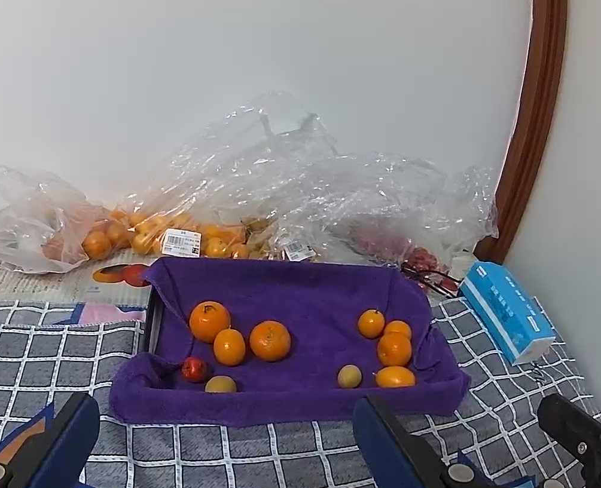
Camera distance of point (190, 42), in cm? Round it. ~45 centimeters
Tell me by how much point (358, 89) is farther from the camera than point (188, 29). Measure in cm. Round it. ~11 centimeters
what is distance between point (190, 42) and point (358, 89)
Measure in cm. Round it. ~26 centimeters
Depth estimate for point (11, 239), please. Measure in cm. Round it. ~31 centimeters
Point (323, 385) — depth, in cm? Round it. ~35 centimeters
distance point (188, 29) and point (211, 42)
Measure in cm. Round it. ~4 centimeters
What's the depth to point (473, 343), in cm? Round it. ~45 centimeters
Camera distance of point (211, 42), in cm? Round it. ~45 centimeters
